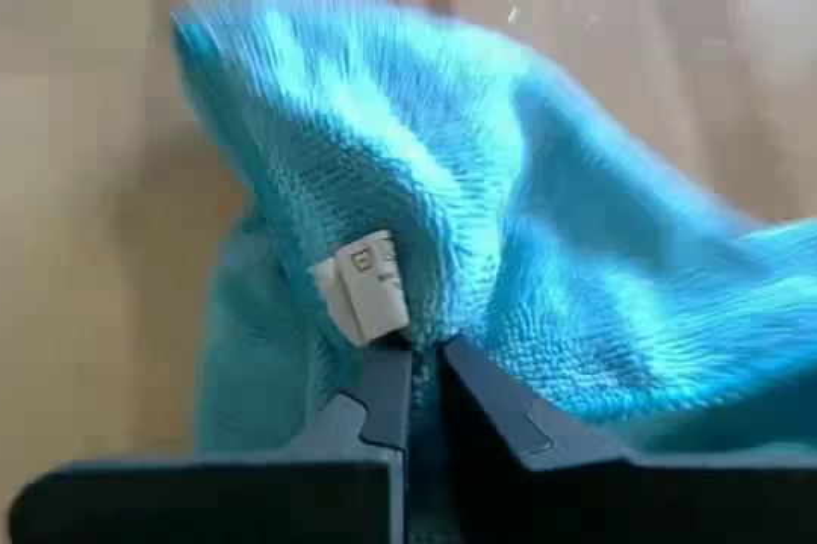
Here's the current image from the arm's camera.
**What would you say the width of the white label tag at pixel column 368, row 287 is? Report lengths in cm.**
The breadth of the white label tag at pixel column 368, row 287 is about 1.6 cm.

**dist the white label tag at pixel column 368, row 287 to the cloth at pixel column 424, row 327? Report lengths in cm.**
The distance separating the white label tag at pixel column 368, row 287 and the cloth at pixel column 424, row 327 is roughly 1.4 cm.

